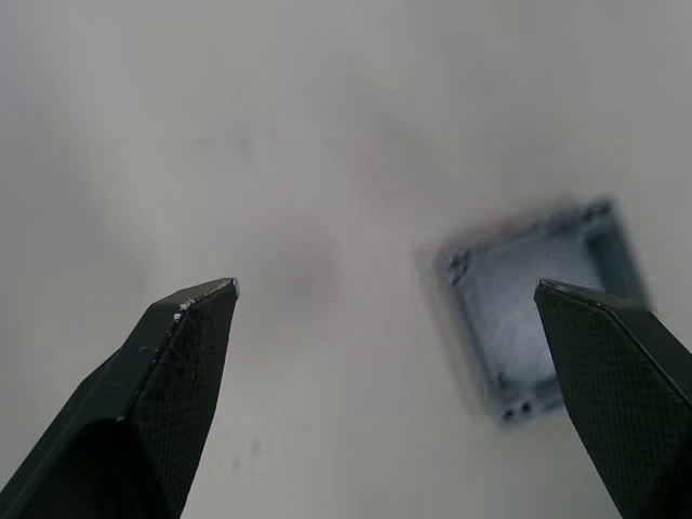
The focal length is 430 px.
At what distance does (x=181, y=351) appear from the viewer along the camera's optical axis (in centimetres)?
6.8

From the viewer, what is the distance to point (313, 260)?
0.17m

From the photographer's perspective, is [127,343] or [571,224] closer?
[127,343]

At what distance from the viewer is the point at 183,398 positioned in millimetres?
69

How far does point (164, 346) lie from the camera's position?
64 millimetres

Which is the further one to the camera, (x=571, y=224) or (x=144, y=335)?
(x=571, y=224)

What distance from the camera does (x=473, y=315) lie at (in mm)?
171

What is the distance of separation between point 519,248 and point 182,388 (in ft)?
0.48

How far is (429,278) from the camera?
176 millimetres

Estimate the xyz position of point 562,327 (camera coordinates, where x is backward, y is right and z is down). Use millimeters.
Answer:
(-87, 45, 14)

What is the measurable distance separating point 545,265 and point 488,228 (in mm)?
28

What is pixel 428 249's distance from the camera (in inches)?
6.95

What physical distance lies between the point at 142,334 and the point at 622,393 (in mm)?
78

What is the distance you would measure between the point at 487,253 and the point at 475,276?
1.1 cm

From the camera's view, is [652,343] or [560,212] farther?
[560,212]

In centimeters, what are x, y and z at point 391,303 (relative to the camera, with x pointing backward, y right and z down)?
(-17.3, 1.8, 1.8)

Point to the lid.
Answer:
(503, 308)

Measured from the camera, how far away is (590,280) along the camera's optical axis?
0.18 meters
